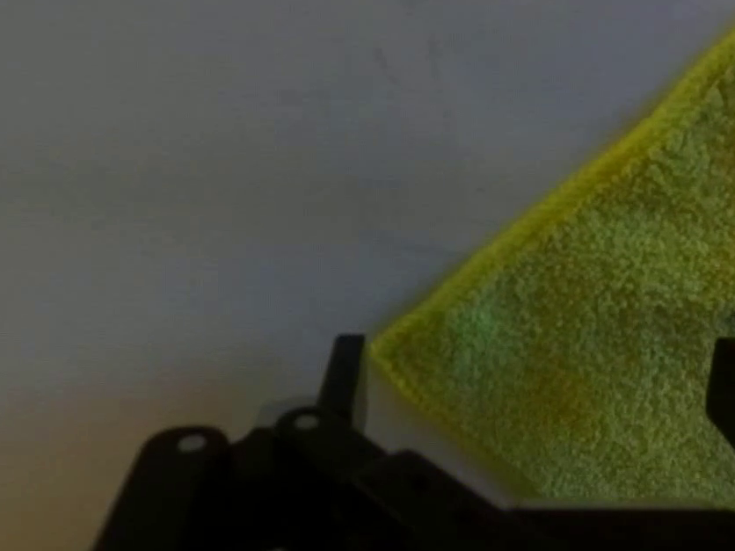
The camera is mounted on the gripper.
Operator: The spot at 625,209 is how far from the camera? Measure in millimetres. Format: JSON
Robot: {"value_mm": 153}
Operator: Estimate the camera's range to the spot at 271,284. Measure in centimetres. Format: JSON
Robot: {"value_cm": 17}
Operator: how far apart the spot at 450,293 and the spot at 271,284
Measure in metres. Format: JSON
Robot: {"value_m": 0.05}
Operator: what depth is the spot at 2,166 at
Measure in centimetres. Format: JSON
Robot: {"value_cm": 16}
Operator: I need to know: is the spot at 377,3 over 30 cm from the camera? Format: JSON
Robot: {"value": false}
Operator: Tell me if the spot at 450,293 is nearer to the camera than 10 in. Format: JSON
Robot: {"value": true}
